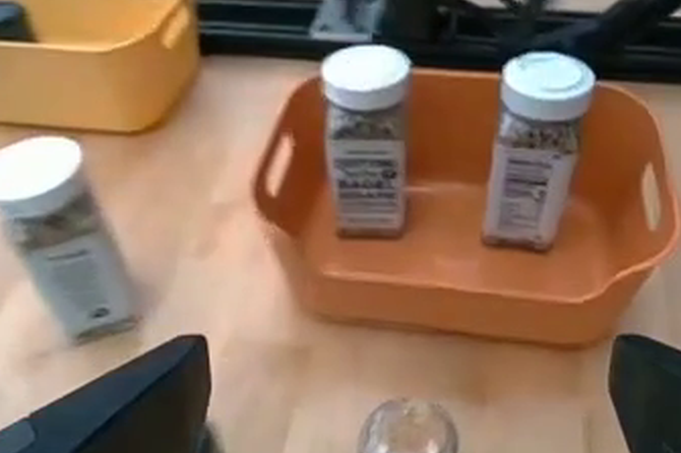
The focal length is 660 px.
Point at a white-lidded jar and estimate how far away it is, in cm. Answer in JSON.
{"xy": [29, 179], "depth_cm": 29.5}
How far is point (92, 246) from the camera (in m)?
0.32
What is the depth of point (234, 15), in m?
0.58
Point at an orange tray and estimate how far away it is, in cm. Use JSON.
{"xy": [413, 263], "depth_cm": 38.8}
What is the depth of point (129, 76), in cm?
45.3
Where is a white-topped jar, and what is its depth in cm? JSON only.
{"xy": [364, 70], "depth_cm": 33.6}
